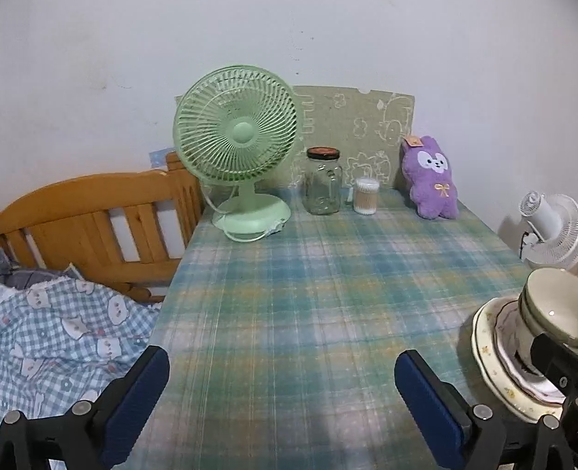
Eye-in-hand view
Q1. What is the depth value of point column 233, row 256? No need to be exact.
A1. 50 cm

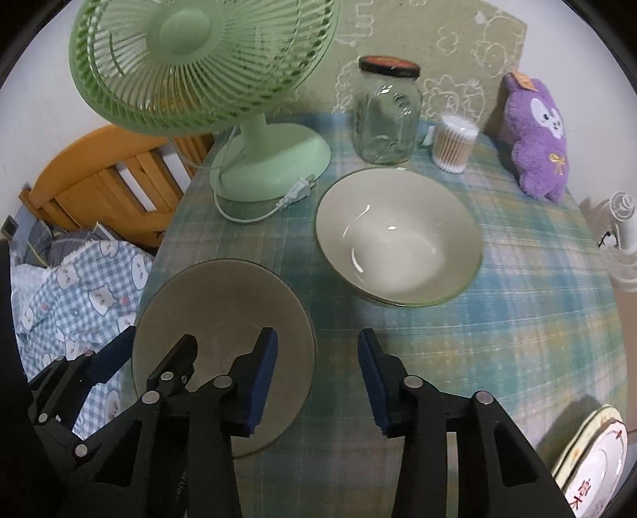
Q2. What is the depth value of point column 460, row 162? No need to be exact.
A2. 27 cm

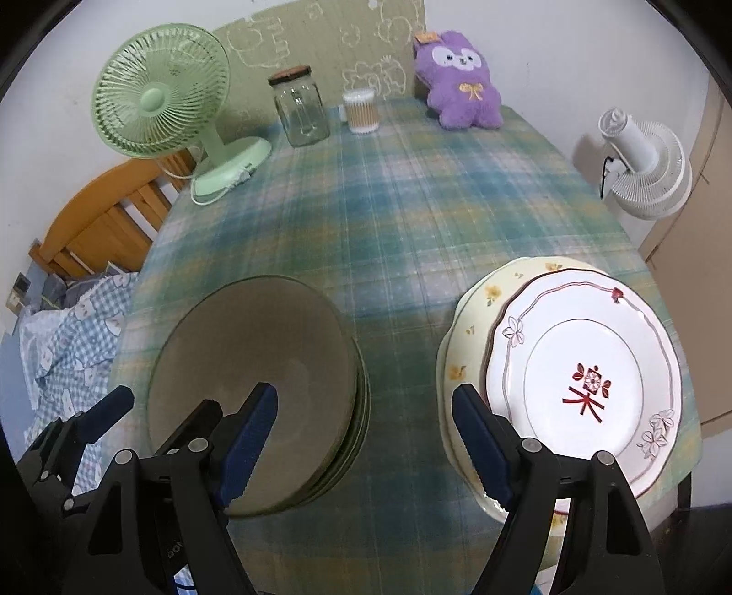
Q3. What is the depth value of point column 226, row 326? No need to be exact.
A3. 15 cm

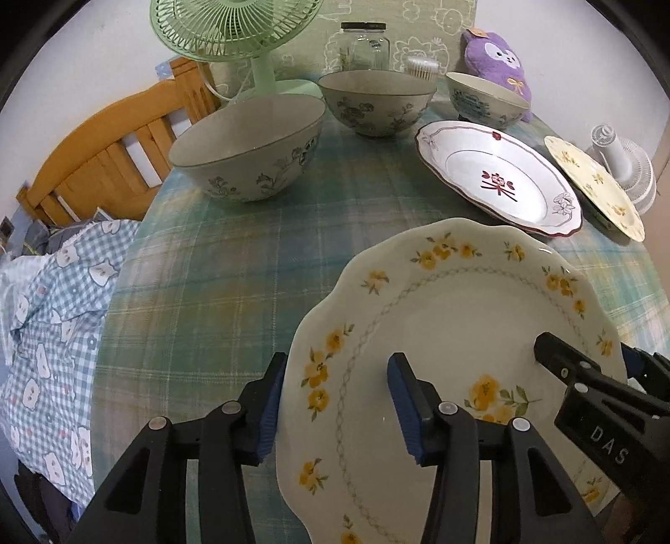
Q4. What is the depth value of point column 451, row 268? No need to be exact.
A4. 14 cm

